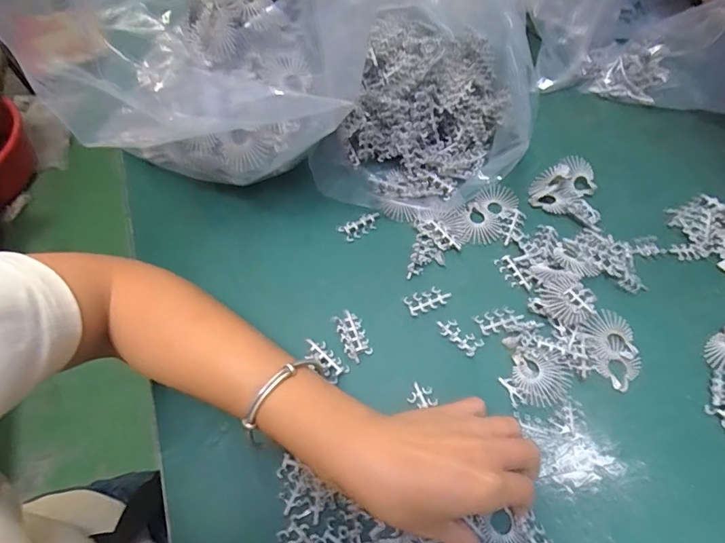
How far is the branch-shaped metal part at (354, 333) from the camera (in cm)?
36.6
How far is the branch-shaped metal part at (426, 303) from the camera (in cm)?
38.5
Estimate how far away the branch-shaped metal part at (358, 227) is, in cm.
42.4
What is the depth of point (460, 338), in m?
0.365
